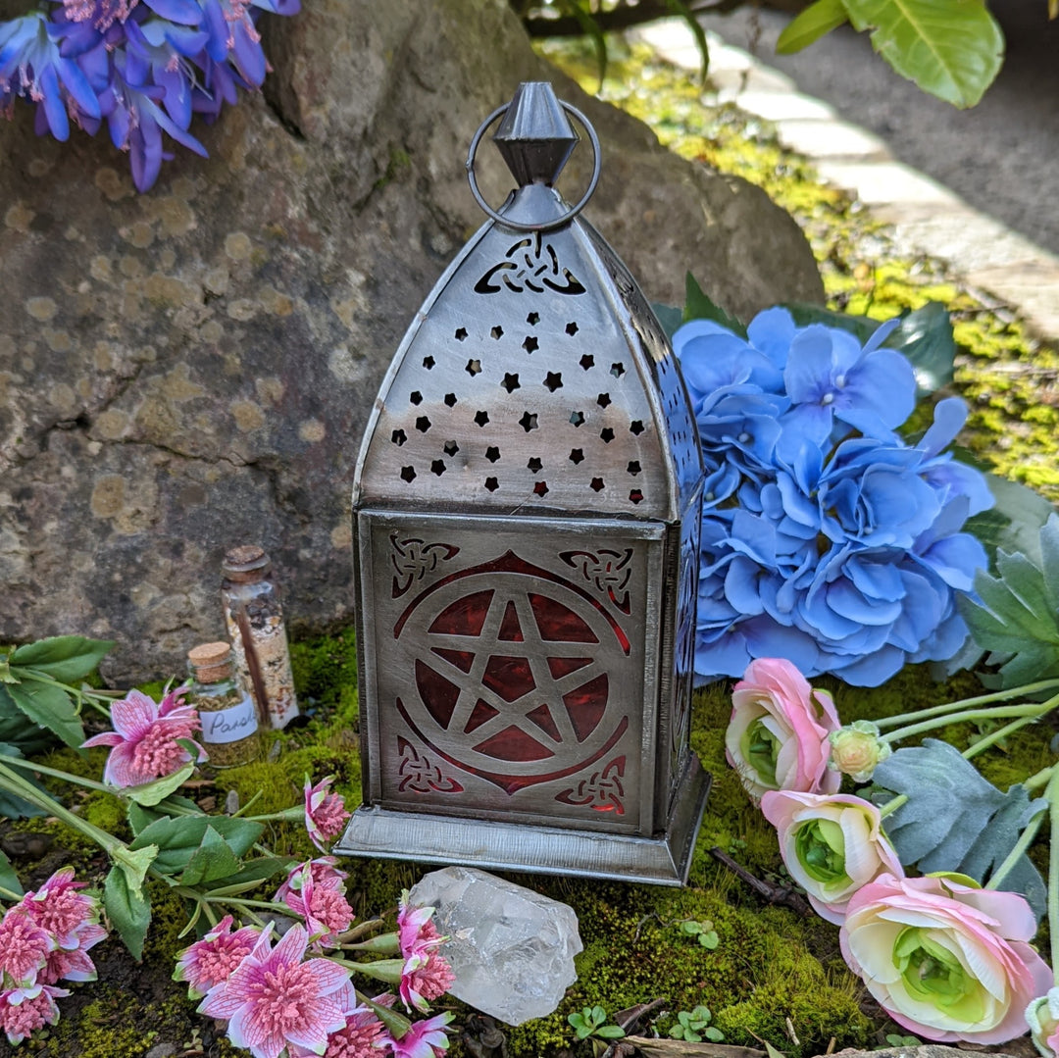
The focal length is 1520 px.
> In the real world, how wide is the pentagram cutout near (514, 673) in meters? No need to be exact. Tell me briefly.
Maybe 0.07 m.
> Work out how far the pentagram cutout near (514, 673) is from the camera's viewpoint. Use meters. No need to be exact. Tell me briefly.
I'd say 0.47 m.
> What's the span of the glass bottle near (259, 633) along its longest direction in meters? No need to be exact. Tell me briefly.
Roughly 0.07 m.
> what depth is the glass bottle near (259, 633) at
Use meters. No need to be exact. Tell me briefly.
I'd say 0.56 m.
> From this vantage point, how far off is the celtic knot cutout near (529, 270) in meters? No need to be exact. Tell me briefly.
Estimated at 0.45 m.
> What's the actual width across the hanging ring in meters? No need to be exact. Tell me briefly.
0.04 m wide.
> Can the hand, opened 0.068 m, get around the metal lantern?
no
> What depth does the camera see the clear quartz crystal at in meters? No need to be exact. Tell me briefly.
Roughly 0.45 m.
